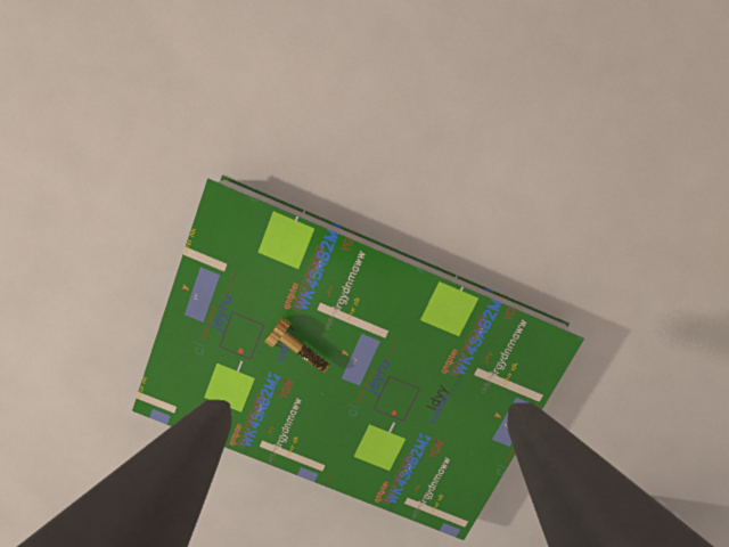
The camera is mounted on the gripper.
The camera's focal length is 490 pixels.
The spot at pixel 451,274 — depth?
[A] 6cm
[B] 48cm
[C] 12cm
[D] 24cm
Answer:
D
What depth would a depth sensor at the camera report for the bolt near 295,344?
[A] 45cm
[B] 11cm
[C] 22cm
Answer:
C
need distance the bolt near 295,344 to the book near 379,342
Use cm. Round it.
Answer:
4cm.
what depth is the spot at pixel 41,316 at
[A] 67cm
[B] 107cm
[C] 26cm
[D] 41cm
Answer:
C
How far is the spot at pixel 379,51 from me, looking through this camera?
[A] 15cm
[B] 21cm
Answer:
B
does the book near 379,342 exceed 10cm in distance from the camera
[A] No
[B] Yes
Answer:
B
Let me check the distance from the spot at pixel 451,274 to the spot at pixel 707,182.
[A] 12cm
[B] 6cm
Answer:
A
